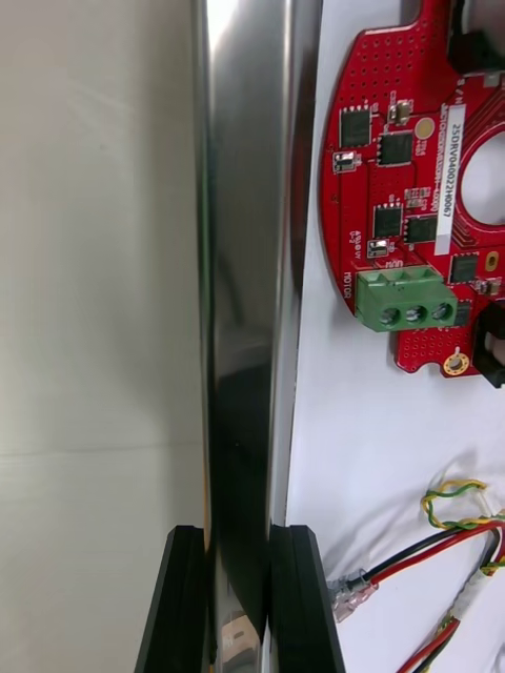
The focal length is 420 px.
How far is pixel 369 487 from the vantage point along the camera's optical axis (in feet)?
0.474

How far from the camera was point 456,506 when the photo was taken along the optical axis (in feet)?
0.503

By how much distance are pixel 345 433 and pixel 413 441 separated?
2.5cm

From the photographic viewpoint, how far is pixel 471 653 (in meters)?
0.200

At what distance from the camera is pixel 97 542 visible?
140mm

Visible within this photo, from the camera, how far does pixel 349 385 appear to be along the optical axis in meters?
0.126

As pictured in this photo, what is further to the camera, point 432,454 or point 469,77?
point 432,454

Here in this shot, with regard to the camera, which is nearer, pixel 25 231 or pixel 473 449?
pixel 25 231

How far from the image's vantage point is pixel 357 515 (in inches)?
5.89

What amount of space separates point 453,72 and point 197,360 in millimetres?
94

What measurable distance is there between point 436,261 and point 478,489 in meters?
0.093

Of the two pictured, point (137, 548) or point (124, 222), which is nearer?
point (124, 222)

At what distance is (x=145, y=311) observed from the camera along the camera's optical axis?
0.108m

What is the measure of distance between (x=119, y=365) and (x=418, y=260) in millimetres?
86

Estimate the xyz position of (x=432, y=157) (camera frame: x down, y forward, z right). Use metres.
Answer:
(-0.045, 0.104, 0.048)

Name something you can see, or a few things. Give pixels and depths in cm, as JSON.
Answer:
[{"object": "round red circuit board", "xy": [415, 199], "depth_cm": 10.4}]

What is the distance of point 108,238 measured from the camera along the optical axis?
10.0 centimetres

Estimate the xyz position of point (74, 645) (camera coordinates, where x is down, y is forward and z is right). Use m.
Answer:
(0.122, 0.162, -0.067)
